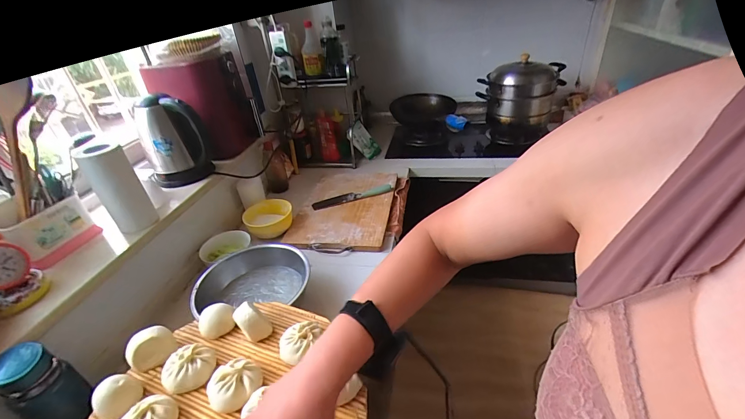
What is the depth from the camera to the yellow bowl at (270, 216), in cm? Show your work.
Opposite edges: (241, 218), (292, 218)
Physical span parallel to the image plane: about 16.0 cm
Apparent span = 292 - 241 = 51 px
Focal length: about 340 px
Depth = focal length * physical span / apparent span = 340 * 16.0 / 51 = 106.7 cm
